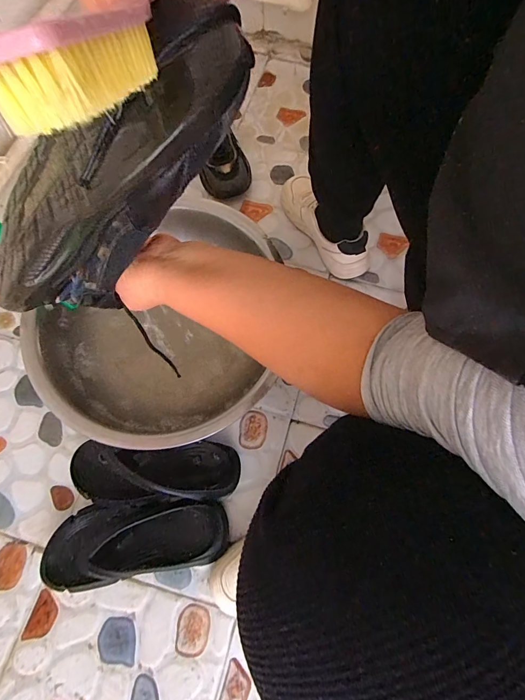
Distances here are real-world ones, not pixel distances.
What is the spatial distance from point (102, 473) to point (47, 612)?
0.206 meters

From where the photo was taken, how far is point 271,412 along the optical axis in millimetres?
645

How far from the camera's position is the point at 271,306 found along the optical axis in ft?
0.899

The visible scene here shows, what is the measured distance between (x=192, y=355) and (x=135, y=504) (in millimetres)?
242

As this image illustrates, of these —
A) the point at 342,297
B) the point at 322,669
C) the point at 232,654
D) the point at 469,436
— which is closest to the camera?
the point at 469,436

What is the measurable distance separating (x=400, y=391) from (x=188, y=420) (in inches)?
16.68

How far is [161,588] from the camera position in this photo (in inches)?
22.15

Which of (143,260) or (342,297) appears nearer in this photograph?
(342,297)

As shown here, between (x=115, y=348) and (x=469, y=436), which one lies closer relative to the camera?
(x=469, y=436)

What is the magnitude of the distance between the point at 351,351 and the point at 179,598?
51.8 centimetres

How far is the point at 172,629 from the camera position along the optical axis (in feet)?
1.800

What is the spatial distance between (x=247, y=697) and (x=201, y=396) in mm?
422

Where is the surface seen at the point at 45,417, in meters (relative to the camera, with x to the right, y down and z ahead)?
(-0.373, 0.117, 0.646)

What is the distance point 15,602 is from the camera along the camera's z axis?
56.0 centimetres

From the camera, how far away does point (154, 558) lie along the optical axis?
53.4 cm

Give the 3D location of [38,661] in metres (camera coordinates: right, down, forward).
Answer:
(-0.316, 0.440, 0.537)

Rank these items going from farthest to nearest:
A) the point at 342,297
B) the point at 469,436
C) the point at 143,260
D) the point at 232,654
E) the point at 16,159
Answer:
1. the point at 16,159
2. the point at 232,654
3. the point at 143,260
4. the point at 342,297
5. the point at 469,436

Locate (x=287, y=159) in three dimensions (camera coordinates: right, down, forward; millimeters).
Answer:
(57, -429, 821)

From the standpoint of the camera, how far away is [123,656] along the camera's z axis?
535mm

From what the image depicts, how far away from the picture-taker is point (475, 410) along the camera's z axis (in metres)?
0.163

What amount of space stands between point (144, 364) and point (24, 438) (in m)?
0.240

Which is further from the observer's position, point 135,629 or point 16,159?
point 16,159

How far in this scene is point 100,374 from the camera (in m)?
0.611
